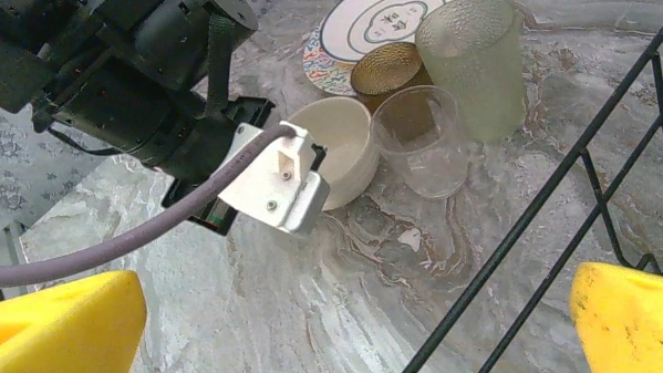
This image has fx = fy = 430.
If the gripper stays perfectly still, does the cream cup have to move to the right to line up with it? yes
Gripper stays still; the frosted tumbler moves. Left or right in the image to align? left
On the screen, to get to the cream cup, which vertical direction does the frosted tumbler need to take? down
